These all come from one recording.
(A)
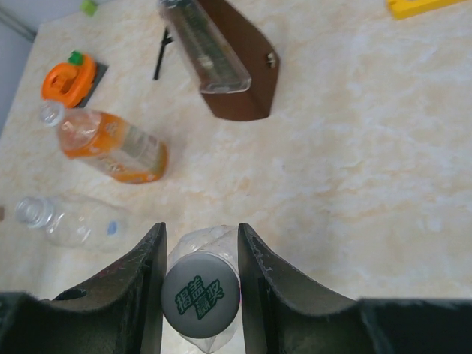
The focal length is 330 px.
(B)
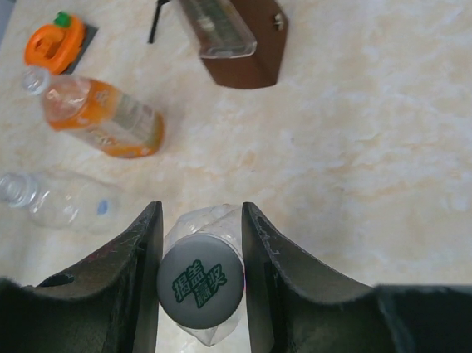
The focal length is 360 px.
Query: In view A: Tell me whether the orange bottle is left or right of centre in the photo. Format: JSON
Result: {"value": "left"}
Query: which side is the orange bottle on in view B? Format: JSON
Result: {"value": "left"}
